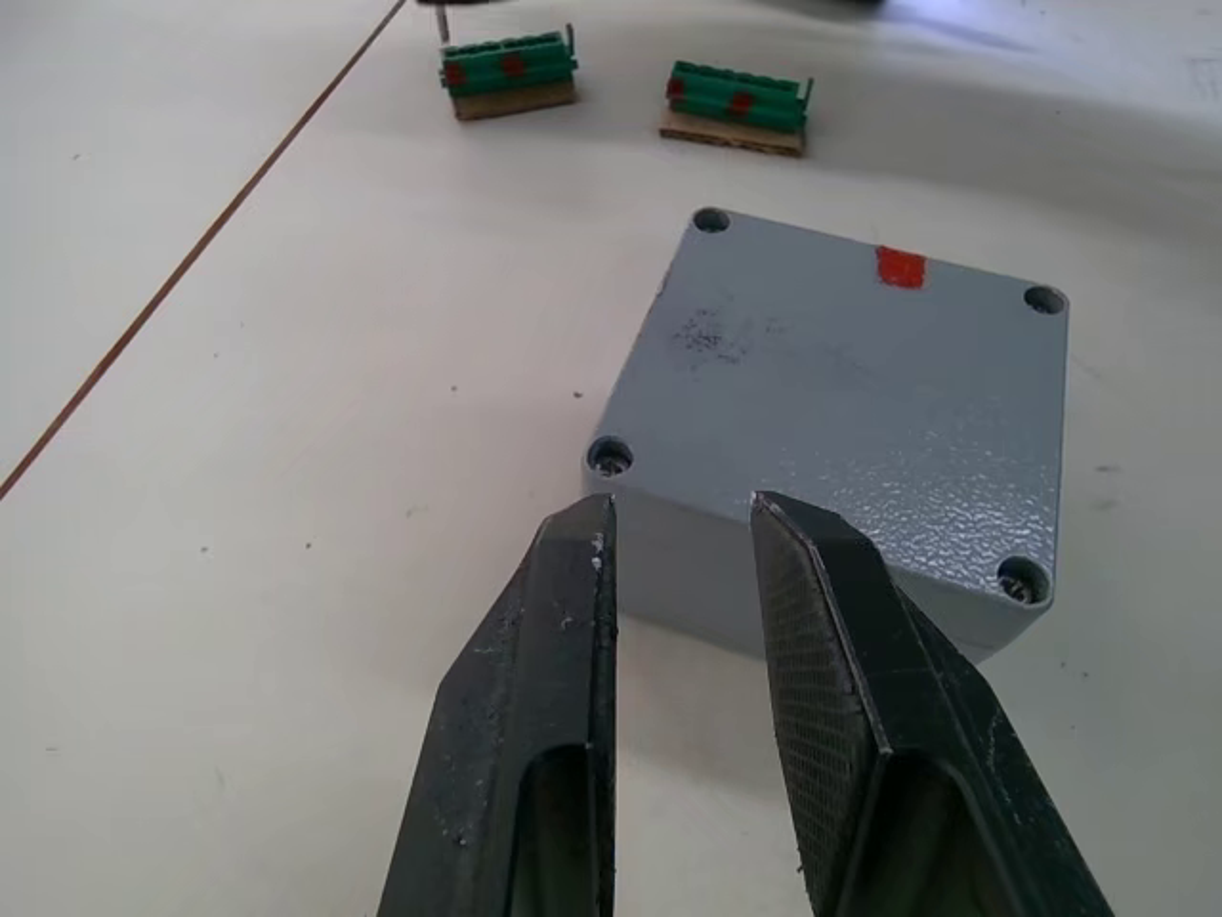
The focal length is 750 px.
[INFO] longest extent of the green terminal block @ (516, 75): 2 in
